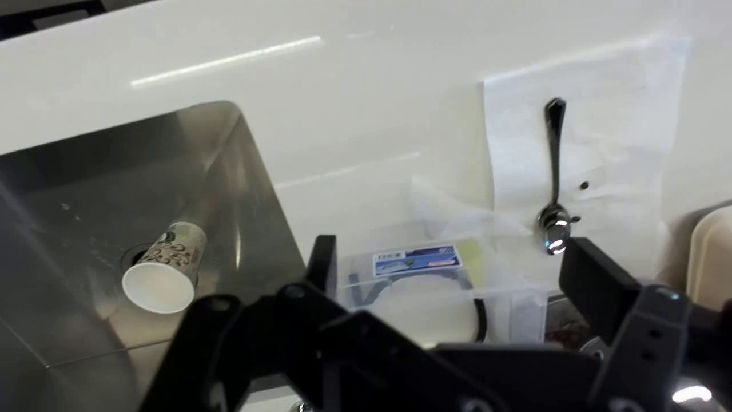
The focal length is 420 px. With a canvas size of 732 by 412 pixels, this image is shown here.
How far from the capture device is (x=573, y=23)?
35.9 centimetres

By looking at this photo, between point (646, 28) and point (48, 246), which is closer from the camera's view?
point (646, 28)

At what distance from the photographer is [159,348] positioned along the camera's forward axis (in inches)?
30.03

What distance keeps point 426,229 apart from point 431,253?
0.028 m

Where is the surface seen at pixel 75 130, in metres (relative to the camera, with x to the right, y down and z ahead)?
(-0.263, -0.070, 0.378)

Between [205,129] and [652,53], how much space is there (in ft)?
1.677

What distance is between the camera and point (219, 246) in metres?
0.665

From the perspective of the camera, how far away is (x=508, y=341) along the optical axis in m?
0.543

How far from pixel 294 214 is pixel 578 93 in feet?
0.987

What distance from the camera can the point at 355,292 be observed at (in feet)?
1.586

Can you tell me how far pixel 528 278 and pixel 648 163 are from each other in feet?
0.590

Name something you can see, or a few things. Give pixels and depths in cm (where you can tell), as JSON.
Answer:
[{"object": "drain", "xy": [135, 256]}, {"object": "creased paper napkin", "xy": [624, 132], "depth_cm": 41.5}]

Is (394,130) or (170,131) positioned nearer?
(394,130)

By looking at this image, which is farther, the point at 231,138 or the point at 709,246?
the point at 231,138

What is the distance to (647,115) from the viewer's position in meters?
0.407

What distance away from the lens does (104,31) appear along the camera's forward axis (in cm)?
34.0

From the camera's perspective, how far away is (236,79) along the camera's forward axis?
366 mm

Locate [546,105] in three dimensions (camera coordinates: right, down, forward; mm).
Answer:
(169, -96, 396)
